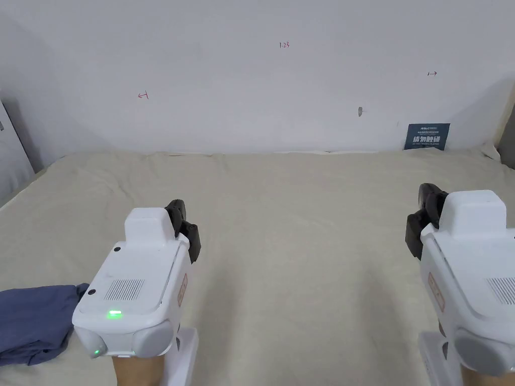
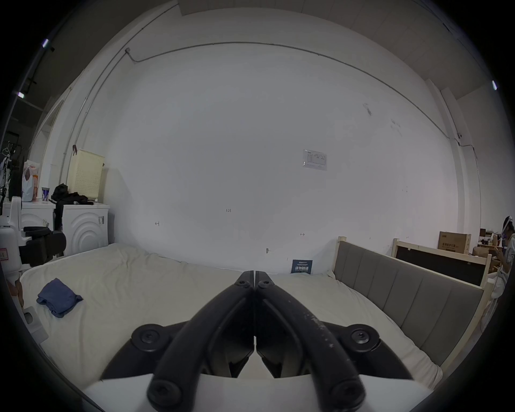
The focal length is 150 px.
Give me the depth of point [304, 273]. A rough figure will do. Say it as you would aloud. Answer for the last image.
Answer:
one hundred eighteen centimetres
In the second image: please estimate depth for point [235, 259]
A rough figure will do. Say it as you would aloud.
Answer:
one hundred seventeen centimetres
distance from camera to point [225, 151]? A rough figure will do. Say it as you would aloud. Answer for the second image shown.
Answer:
one hundred nineteen centimetres
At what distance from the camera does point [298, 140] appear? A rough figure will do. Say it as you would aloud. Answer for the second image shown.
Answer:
one hundred twenty-two centimetres
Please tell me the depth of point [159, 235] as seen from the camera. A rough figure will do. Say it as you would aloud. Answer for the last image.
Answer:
one hundred fifteen centimetres
